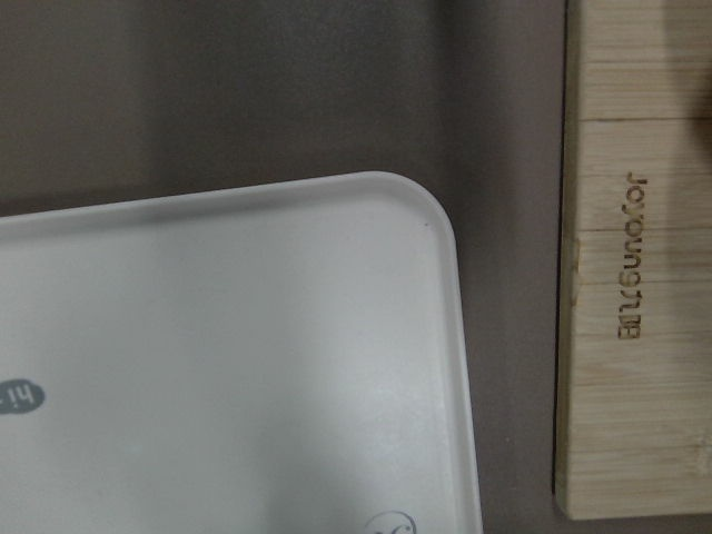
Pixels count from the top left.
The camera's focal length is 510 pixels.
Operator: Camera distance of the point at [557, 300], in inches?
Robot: 9.2 in from the camera.
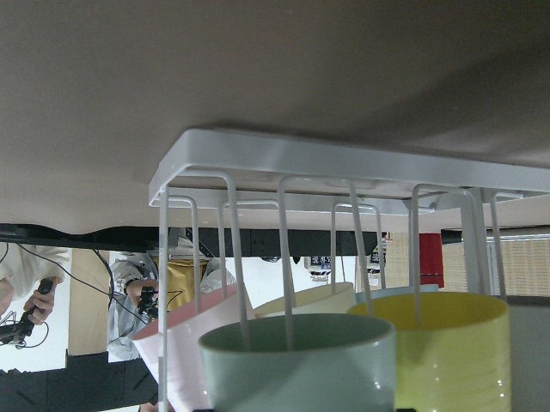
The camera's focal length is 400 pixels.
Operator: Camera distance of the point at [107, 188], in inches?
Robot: 9.9 in from the camera.
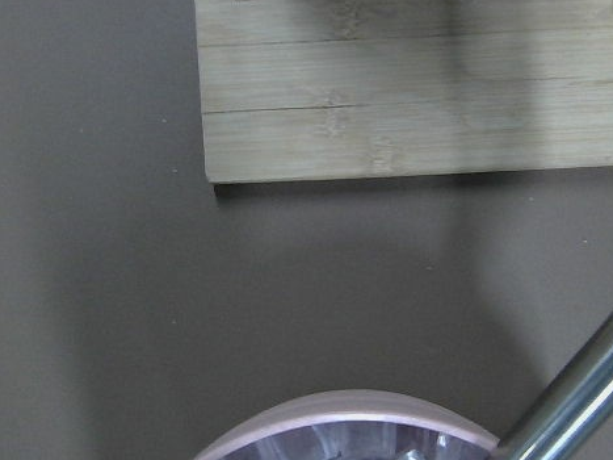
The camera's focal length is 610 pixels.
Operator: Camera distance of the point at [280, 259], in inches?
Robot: 12.1 in from the camera.
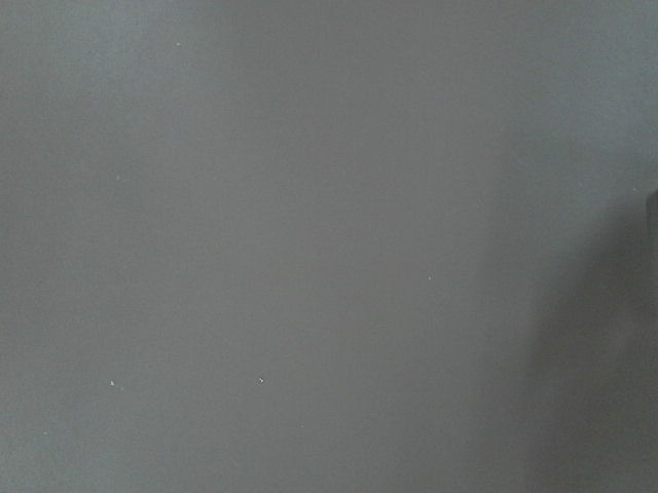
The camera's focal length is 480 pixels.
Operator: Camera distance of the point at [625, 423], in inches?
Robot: 14.5 in from the camera.
